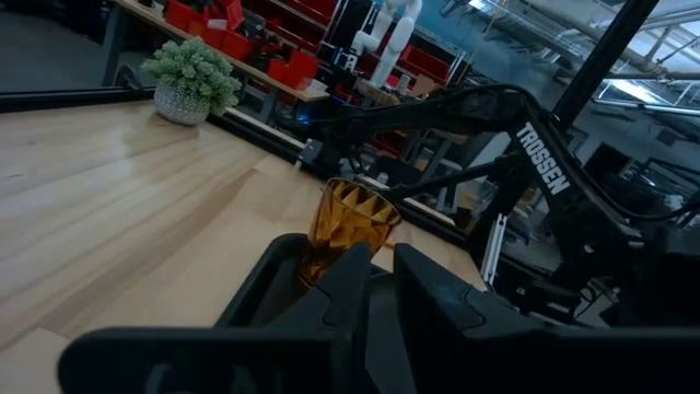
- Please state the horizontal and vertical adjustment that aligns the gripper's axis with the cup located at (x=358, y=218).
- Go 5 mm left and 85 mm down.
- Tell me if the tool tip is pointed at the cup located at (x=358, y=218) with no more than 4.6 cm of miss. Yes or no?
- No
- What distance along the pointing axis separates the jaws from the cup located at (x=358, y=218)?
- 238 mm ahead.
